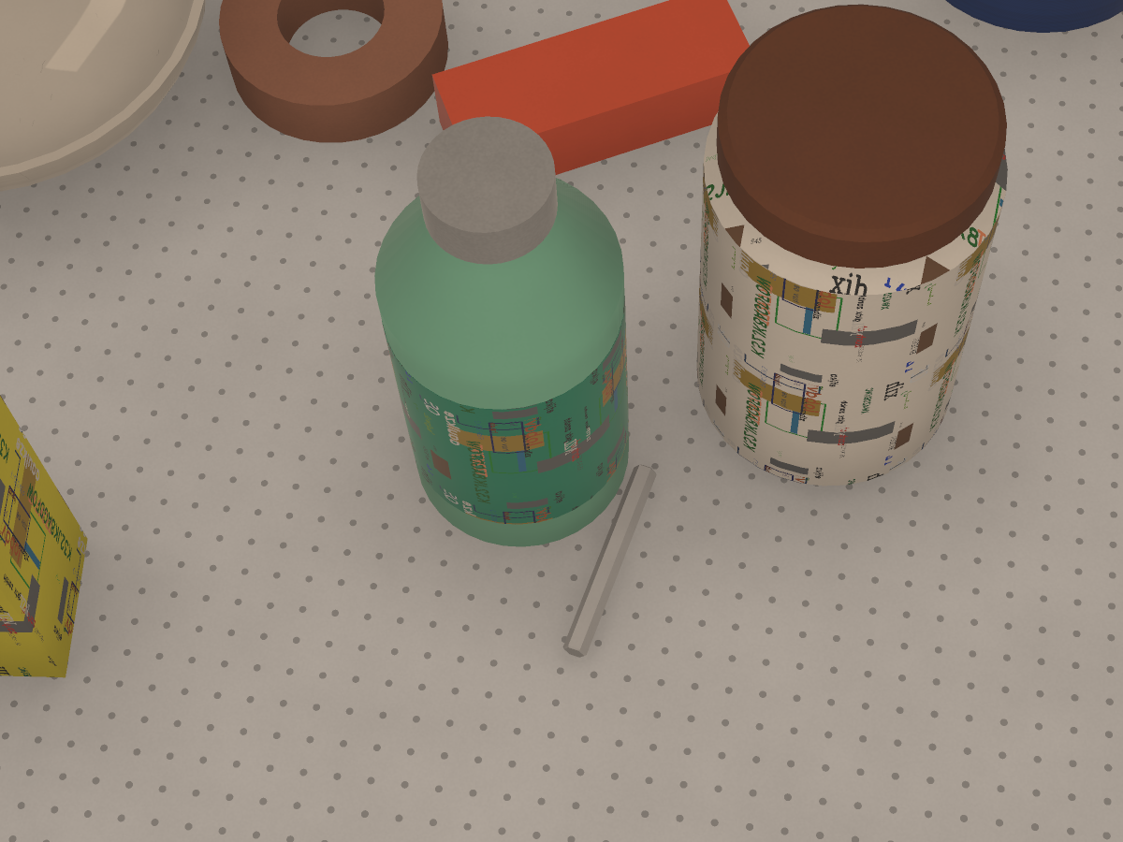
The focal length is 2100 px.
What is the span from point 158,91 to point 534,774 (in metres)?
0.22

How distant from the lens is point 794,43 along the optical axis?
477 millimetres

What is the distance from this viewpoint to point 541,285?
0.47 m

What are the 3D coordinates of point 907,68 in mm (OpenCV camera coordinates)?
(78, -79, 472)

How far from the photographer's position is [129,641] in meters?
0.55

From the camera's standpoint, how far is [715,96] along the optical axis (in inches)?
23.95

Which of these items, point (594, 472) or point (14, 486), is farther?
point (594, 472)

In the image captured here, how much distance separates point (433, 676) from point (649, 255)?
5.49 inches

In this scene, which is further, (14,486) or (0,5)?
(0,5)

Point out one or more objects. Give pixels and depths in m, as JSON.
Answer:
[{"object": "bottle", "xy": [507, 337], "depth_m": 0.471}]

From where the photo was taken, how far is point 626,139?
612 millimetres

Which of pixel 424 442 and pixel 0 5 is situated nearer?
pixel 424 442

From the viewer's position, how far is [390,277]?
1.585ft

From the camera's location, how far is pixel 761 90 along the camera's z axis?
0.47 metres

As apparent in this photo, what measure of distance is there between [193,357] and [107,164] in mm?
73

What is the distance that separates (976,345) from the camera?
22.97 inches

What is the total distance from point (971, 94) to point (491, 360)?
123mm

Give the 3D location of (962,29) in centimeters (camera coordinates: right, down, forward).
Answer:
(12.1, -11.8, 63.2)
